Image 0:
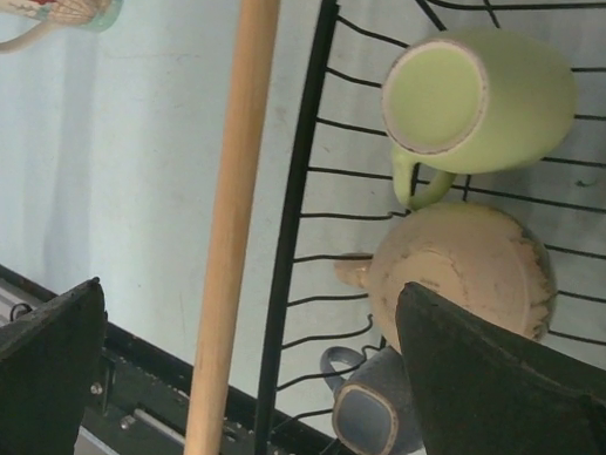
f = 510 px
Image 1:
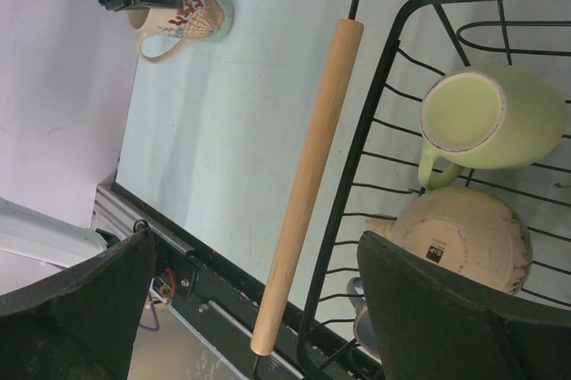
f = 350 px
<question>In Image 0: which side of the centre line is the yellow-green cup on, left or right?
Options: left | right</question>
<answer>right</answer>
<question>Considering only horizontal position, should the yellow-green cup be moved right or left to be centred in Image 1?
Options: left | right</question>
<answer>left</answer>
